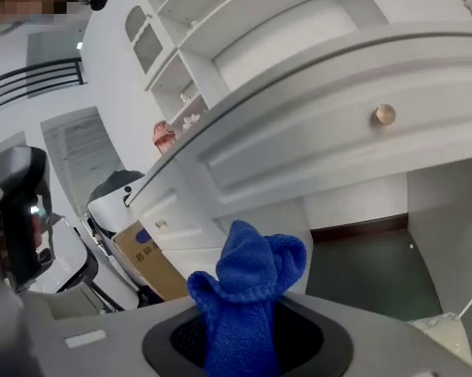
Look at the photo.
Operator: I need to know if the blue cloth located at (x=244, y=298) is closer than 2.6 cm to the camera. (yes/no)
Robot: no
Operator: I need to know if the surface at (x=266, y=292) is closer than 10 cm to the camera. (yes/no)
Robot: yes
Operator: I need to know if the surface at (x=274, y=269) is closer than 6 cm to the camera. (yes/no)
Robot: no
Operator: I need to know if the surface at (x=327, y=271) is closer than 90 cm to the camera. (yes/no)
Robot: yes
Operator: I need to know if the surface at (x=344, y=153) is closer than 30 cm to the camera. (yes/no)
Robot: yes
Operator: I need to know if the surface at (x=255, y=175) is closer than 47 cm to the camera. (yes/no)
Robot: yes
Operator: Give me the direct distance from the blue cloth located at (x=244, y=298) to the surface at (x=327, y=271). Roughly is fine.
Robot: 80 cm
